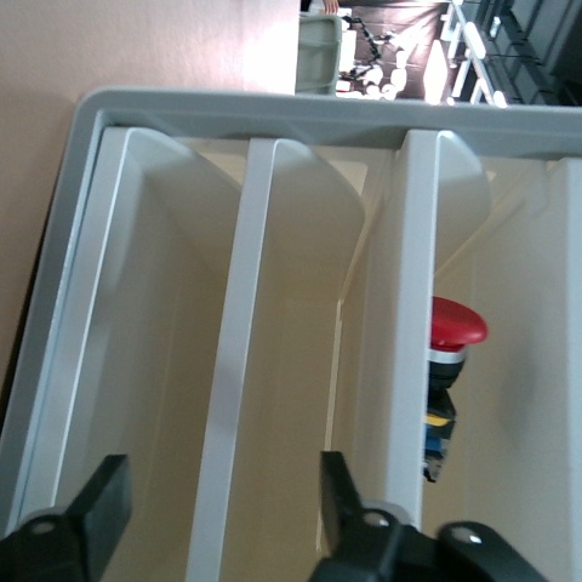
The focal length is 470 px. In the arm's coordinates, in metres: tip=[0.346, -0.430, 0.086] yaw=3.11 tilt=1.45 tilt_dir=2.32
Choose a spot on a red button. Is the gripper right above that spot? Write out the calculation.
Red button: at (458, 326)
Going straight down, the gripper lands at: (226, 473)
Offset right in the image ≈ 0.072 m
Offset up in the image ≈ 0.009 m
Image right, in the arm's axes = (cos(yaw), sin(yaw)) = (cos(3.11), sin(3.11)) = (-1.000, 0.032)
Image up, in the arm's axes = (-sin(yaw), cos(yaw)) = (-0.032, -1.000)
Move = offset right × image right + offset up × image up = 0.072 × (-1.000, 0.032) + 0.009 × (-0.032, -1.000) = (-0.072, -0.007) m
Target = tip + move = (0.346, -0.430) + (-0.072, -0.007) = (0.274, -0.437) m
Distance to move = √((-0.072)² + (-0.007)²) = 0.072 m
Lined up (within 0.02 m)? 0.072 ≥ 0.02, so no
